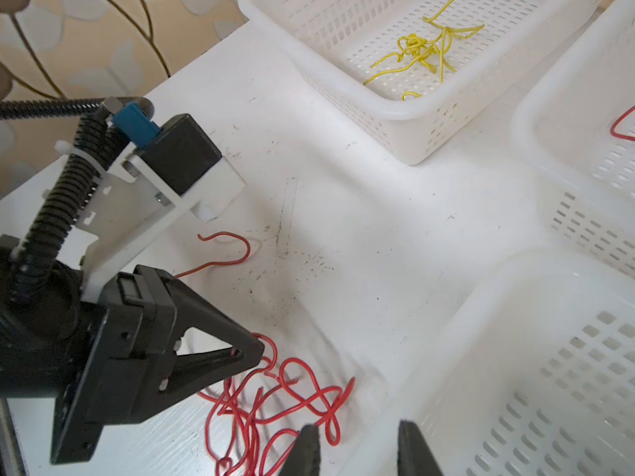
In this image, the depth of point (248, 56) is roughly 49.8 centimetres.
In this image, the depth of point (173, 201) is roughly 17.7 centimetres.
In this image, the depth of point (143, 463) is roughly 27.5 centimetres.
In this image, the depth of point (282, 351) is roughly 28.4 centimetres.
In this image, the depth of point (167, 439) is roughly 27.8 centimetres.
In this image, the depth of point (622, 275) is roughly 14.3 centimetres.
